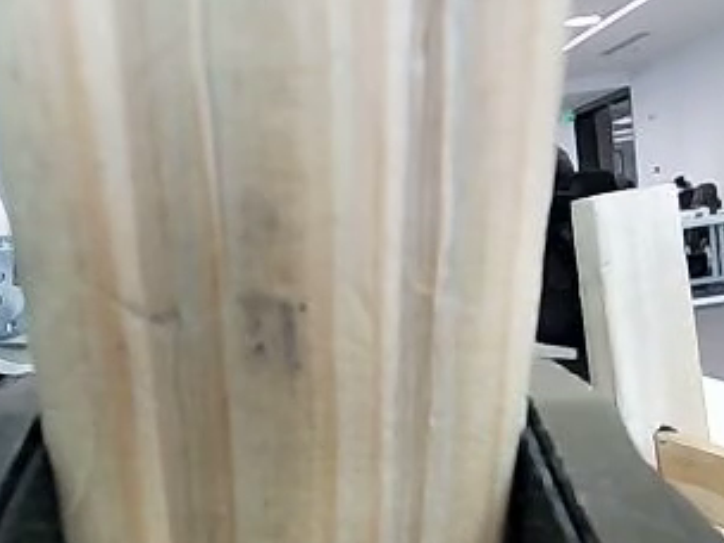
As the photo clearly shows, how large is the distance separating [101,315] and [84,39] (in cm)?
2.2

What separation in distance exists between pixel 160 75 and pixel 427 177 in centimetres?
2.2

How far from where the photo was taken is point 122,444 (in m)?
0.06

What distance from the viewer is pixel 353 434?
0.06 meters

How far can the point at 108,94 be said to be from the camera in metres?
0.06

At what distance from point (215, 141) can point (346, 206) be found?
11 millimetres

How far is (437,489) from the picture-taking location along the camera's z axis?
0.213 ft

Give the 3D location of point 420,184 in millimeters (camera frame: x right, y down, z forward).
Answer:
(4, -7, 59)

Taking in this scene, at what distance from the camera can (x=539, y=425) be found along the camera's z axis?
2.76 inches

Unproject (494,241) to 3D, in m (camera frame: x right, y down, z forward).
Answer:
(0.011, -0.002, 0.062)

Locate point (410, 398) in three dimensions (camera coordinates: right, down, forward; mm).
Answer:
(4, 11, 62)

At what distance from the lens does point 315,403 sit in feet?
0.20

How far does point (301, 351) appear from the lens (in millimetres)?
60

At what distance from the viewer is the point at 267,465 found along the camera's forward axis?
6.1 centimetres

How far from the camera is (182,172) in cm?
5.7

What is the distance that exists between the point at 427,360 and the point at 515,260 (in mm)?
11
